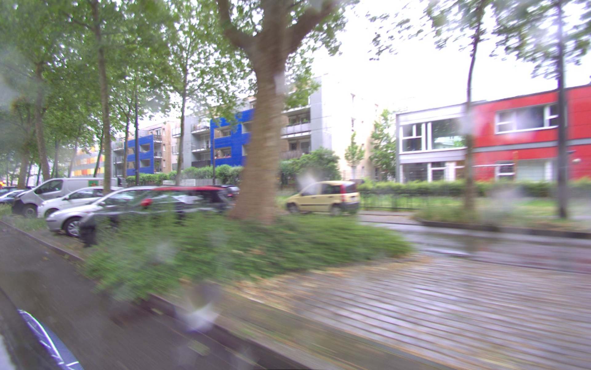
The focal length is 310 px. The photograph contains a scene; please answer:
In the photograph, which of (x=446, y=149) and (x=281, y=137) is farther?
(x=281, y=137)

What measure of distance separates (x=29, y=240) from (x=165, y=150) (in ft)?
165

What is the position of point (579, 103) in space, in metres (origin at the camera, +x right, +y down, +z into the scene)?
(17.74, -4.80, 18.90)

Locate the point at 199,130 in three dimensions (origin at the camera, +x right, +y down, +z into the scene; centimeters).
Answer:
(-1370, -769, 4599)

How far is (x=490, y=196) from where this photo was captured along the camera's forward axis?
973 cm

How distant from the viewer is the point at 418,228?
11036 mm

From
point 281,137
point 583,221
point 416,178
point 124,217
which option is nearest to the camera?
point 124,217

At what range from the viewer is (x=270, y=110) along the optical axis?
19.4 feet

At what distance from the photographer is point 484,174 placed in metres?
22.6

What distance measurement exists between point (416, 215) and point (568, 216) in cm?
401

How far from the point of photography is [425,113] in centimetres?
2717

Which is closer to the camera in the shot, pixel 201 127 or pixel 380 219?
pixel 380 219

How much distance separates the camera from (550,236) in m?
8.25

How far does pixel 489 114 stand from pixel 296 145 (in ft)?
70.6

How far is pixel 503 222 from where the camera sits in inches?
349

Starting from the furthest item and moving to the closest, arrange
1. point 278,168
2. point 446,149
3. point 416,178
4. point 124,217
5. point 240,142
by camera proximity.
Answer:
point 240,142, point 278,168, point 446,149, point 416,178, point 124,217

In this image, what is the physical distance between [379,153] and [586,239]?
31.1 m

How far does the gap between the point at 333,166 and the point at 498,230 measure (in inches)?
658

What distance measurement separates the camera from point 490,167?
2233cm

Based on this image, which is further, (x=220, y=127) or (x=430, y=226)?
(x=220, y=127)

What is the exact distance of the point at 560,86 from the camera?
9.11m

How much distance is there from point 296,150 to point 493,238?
25.0m

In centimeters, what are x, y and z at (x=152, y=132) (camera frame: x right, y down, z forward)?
(-2611, -944, 5790)
